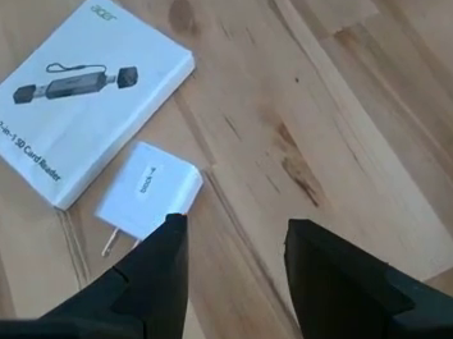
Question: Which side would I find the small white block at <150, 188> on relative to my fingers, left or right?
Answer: The answer is left.

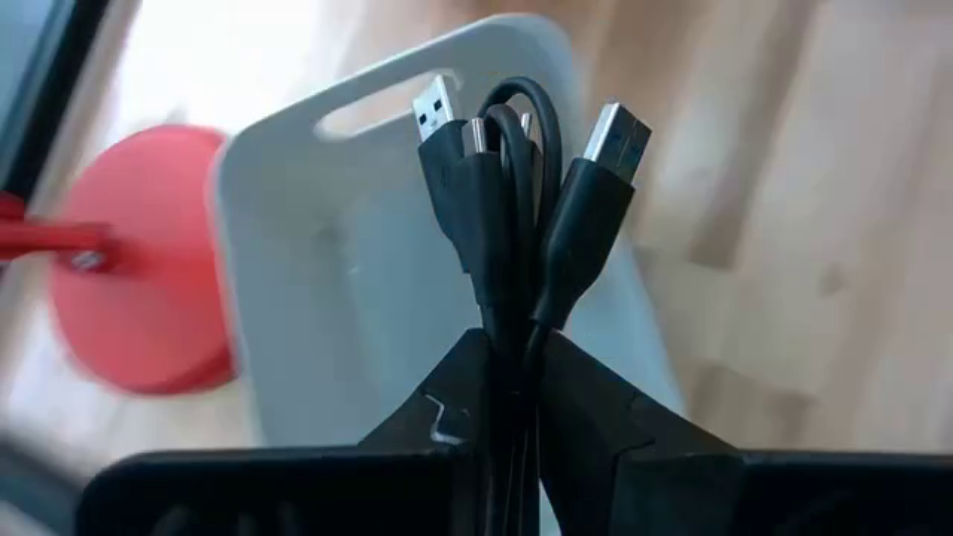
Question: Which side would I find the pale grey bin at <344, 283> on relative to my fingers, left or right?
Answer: The answer is left.

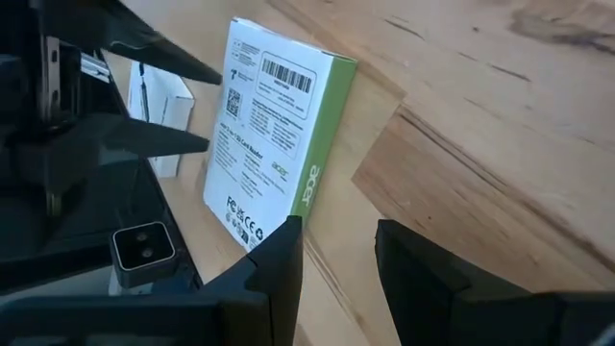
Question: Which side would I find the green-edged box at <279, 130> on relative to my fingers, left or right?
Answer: The answer is left.

